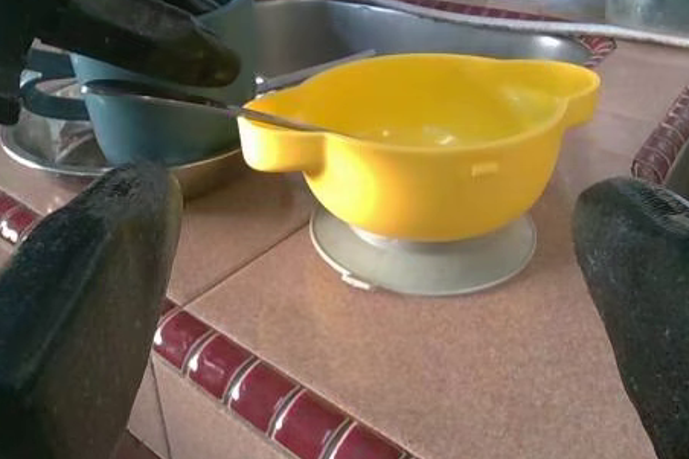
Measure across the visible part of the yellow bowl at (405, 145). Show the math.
Actual size: about 11.4 cm
Edge pixels: (242, 135), (557, 155)
Apparent size = sqrt((557 - 242)^2 + (155 - 135)^2) = 316 px
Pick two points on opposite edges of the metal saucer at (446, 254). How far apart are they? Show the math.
Actual size: about 8.5 cm
Edge pixels: (316, 248), (530, 258)
Apparent size = sqrt((530 - 316)^2 + (258 - 248)^2) = 214 px
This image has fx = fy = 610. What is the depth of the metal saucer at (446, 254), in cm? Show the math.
Distance = focal length * actual size / apparent size = 610 * 8.5 / 214 = 24.2 cm
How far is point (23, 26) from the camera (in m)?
0.18
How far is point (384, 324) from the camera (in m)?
0.22
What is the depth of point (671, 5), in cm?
47.8
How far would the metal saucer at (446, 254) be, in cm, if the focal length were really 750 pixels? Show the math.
Distance = focal length * actual size / apparent size = 750 * 8.5 / 214 = 29.8 cm
